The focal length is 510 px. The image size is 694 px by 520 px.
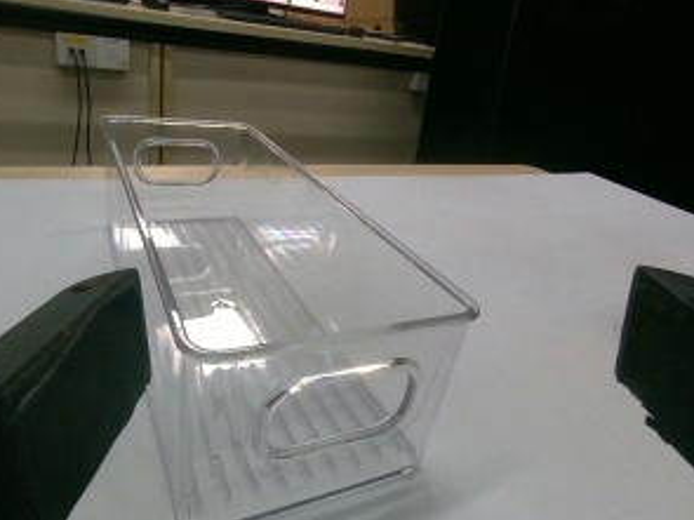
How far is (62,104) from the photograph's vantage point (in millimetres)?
1293

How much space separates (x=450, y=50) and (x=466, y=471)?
146.8 cm

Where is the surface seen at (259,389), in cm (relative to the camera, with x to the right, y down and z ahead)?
(-2.4, 3.6, 14.2)

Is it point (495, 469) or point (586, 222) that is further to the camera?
point (586, 222)

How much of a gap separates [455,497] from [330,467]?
0.167 ft

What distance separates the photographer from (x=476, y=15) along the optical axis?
1.452 meters

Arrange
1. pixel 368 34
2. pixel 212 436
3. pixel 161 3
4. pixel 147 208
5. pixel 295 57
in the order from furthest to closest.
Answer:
pixel 368 34 → pixel 161 3 → pixel 295 57 → pixel 147 208 → pixel 212 436

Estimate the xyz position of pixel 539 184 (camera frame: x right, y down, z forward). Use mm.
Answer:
(236, -92, 630)

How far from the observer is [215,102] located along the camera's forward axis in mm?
1546

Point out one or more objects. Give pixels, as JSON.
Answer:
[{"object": "bin", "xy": [304, 328]}]

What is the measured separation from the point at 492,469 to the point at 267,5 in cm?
190.8

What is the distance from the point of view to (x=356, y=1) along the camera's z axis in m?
2.167

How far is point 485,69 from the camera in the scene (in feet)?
5.060

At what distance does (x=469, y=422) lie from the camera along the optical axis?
22.6cm

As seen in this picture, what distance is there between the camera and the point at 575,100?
60.84 inches

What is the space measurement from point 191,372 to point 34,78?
1.417m

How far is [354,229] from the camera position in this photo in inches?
9.15

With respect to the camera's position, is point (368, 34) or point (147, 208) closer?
point (147, 208)
